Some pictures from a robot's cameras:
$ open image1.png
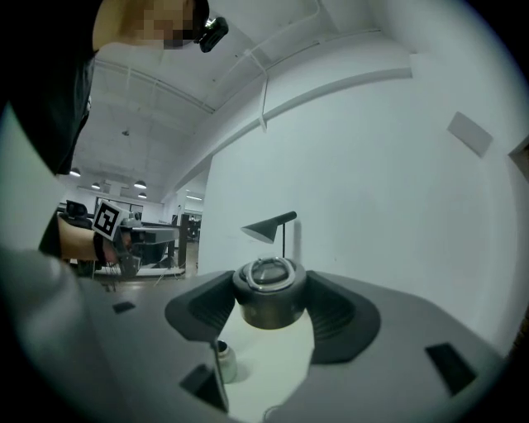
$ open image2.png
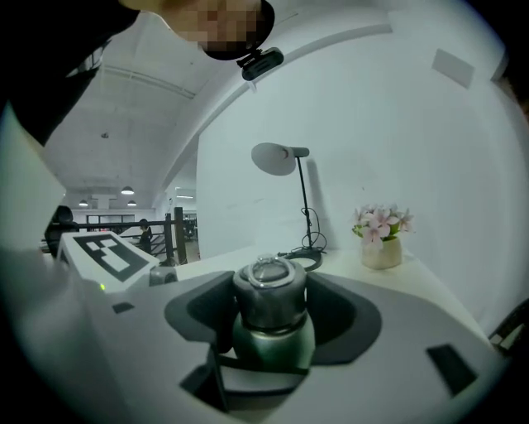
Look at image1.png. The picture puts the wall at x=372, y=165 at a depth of 45.3 cm.
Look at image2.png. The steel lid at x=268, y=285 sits 8.2 cm from the camera.
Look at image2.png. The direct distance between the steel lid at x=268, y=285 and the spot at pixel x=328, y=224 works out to 51.0 cm.
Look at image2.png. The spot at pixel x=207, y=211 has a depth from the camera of 119.1 cm.
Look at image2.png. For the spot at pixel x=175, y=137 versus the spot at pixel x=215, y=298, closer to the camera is the spot at pixel x=215, y=298.
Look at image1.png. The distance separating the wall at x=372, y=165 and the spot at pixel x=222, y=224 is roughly 120.5 cm.
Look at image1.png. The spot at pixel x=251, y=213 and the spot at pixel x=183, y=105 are 308.1 cm apart.
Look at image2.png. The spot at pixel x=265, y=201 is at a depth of 73.3 cm.
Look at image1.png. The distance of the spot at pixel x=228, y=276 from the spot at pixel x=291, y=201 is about 65.5 cm.
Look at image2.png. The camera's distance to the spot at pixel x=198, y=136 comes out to 146.4 cm.
